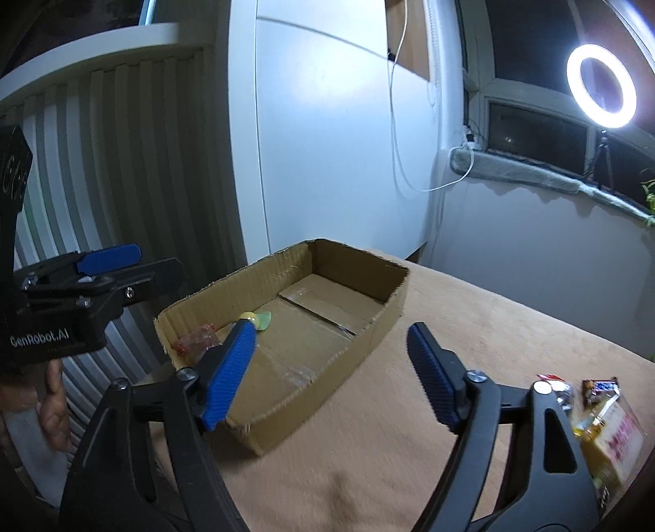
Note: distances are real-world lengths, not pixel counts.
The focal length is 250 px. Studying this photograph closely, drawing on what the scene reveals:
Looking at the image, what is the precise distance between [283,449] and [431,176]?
0.764 metres

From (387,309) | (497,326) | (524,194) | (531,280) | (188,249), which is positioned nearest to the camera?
(387,309)

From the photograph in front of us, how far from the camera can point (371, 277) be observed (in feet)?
1.097

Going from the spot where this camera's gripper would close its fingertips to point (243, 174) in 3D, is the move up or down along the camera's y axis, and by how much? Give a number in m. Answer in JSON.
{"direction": "up", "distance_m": 0.132}

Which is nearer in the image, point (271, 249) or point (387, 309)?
point (387, 309)

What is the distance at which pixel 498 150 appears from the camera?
3.667ft

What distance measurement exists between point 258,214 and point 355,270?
15.2cm

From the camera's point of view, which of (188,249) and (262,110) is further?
(188,249)

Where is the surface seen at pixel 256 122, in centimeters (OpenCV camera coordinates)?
(-8.3, -15.8, 25.3)

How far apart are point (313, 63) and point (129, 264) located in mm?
340

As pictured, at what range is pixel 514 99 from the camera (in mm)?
883

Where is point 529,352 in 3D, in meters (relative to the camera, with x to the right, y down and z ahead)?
(0.255, 0.119, 0.226)

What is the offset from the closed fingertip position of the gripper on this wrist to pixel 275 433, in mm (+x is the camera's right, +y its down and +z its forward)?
(-42, 98, 28)

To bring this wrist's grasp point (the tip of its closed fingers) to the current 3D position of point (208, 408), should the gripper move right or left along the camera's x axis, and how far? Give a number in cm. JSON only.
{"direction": "left", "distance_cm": 3.8}

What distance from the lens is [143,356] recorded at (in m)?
0.338

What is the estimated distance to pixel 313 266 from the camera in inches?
15.53

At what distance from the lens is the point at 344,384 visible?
22.4 cm

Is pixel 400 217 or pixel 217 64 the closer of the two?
pixel 217 64

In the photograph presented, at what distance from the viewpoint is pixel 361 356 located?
235mm

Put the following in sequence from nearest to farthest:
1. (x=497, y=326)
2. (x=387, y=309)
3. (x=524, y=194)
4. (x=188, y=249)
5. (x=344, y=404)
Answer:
(x=344, y=404) → (x=387, y=309) → (x=497, y=326) → (x=188, y=249) → (x=524, y=194)

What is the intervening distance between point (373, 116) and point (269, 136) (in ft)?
0.795

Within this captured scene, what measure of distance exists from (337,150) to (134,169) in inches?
12.37

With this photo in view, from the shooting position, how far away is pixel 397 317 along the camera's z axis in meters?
0.297

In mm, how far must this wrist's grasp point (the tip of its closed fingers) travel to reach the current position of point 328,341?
156

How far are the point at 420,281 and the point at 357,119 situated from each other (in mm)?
293

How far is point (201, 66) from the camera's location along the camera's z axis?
0.772 ft

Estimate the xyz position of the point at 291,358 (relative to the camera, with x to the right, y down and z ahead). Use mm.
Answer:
(-39, 106, 252)
